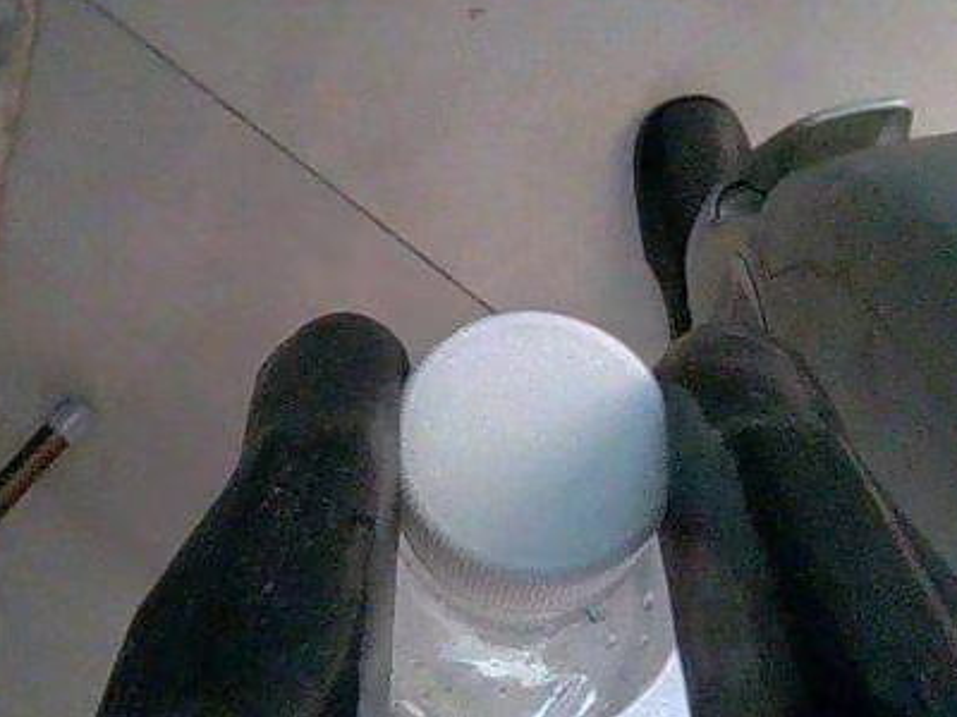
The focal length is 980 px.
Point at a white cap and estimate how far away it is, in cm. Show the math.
Location: (534, 414)
Endpoints: (533, 314), (533, 608)
Span in pixels = 608 - 314 = 294 px
Actual span: about 3.0 cm
Depth = focal length * actual span / span in pixels = 980 * 3.0 / 294 = 10.0 cm
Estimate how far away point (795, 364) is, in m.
0.097
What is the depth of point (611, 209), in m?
0.621
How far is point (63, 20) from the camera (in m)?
0.639
